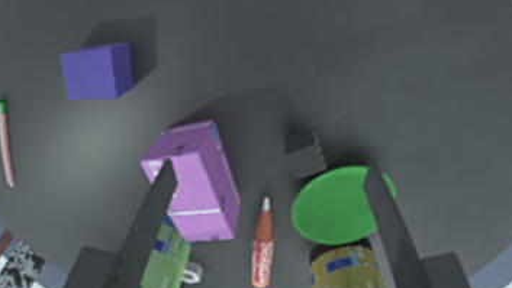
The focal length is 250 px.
The lateral shift required before the jaws line up with the box at <199, 181> is 1.5 inches left.
Relative to the jaws, the side-to-side position of the block at <303, 154> is 0.8 inches right.
In the photo, the bowl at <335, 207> is found to the right of the gripper.
Of the nut and the block at <97, 71>, the fingertips are closer to the block.
